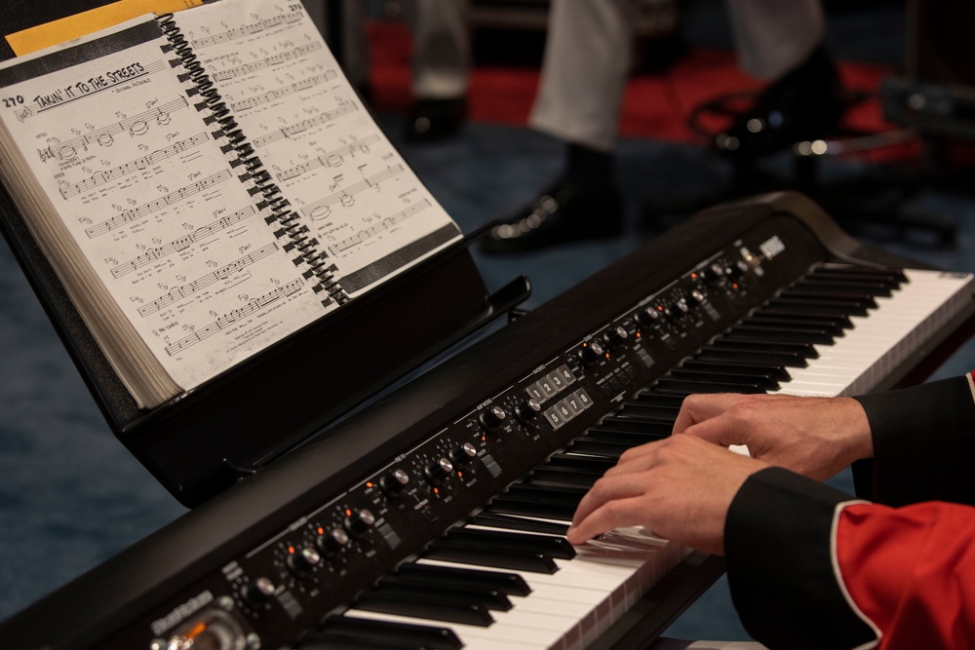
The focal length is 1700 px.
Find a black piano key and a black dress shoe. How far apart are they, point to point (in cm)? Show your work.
Black piano key: at (442, 594), depth ~ 110.7 cm
Black dress shoe: at (559, 220), depth ~ 277.2 cm
Offset across the image ~ 37.5 cm
Depth offset = 277.2 - 110.7 = 166.5 cm
Total distance = sqrt(offset across the image**2 + depth offset**2) = sqrt(37.5**2 + 166.5**2) = 170.7 cm
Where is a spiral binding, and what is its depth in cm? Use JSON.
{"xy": [253, 168], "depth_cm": 125.7}
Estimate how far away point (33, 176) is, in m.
1.153
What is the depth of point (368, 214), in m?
1.313
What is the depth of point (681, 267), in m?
1.443
